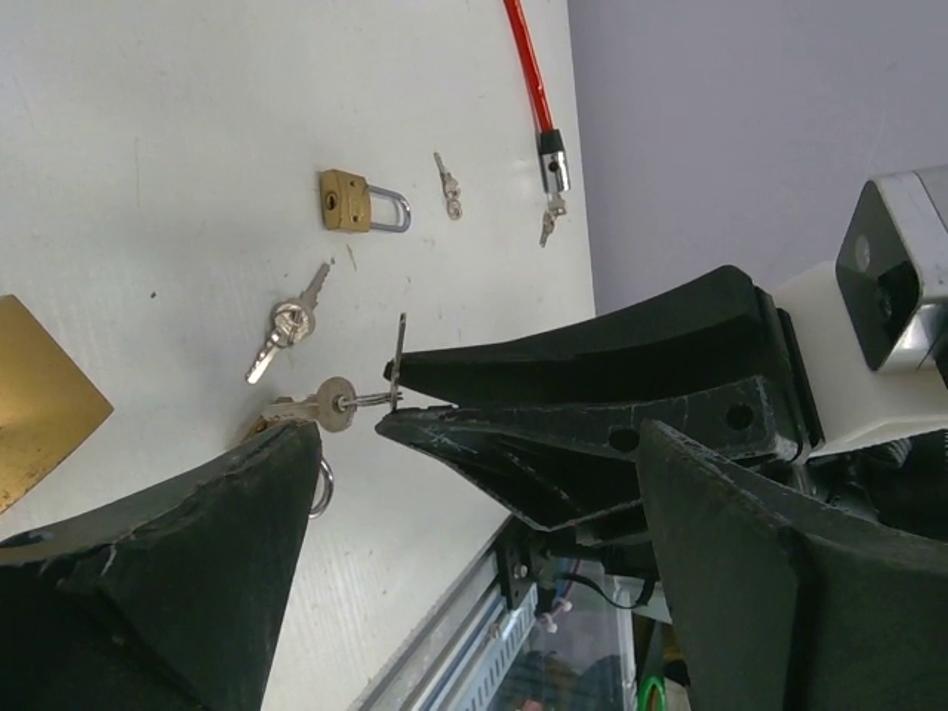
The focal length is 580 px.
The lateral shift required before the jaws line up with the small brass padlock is 7 centimeters left.
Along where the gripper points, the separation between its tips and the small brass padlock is 17 centimeters.
